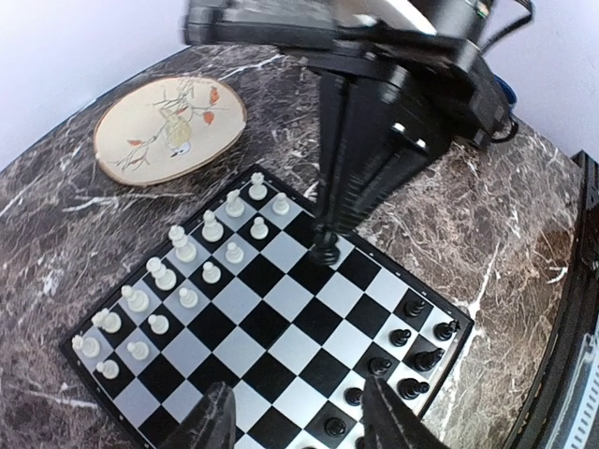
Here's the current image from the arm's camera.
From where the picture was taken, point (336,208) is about 16 centimetres away.
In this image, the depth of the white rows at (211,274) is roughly 27 centimetres.
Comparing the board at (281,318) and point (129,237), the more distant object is point (129,237).
